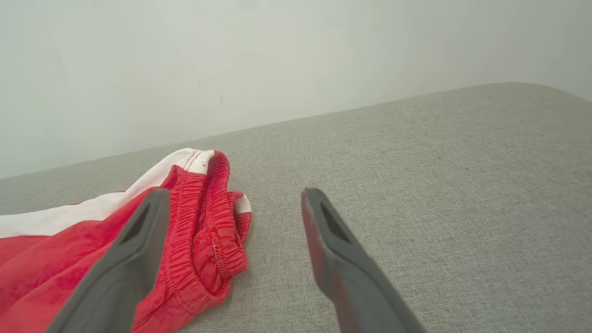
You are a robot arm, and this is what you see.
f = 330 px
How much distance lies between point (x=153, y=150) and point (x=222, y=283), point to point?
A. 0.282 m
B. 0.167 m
A
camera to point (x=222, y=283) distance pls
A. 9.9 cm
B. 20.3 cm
B
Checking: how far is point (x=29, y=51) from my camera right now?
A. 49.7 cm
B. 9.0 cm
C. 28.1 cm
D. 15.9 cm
A
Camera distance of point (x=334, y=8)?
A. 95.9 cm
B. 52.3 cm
B
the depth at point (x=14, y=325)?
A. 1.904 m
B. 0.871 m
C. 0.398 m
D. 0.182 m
D
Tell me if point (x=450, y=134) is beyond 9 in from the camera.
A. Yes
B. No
A
